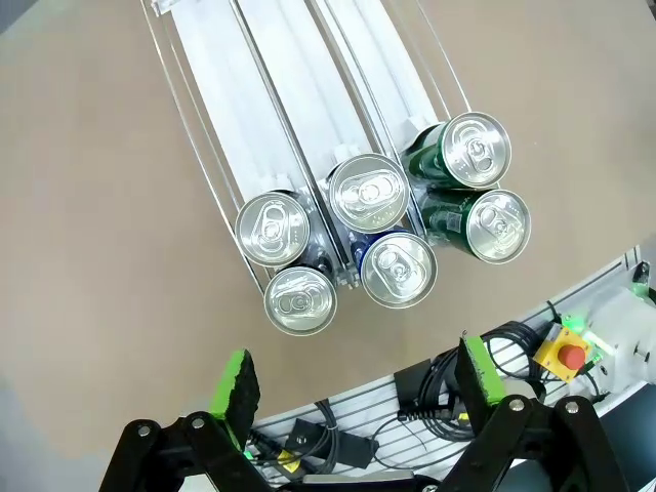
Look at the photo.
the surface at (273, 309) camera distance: 0.259 meters
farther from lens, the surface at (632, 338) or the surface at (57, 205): the surface at (632, 338)
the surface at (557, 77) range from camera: 0.346 meters
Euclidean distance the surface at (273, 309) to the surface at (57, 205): 0.330 meters
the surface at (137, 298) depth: 0.387 meters
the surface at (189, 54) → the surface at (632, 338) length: 0.719 meters
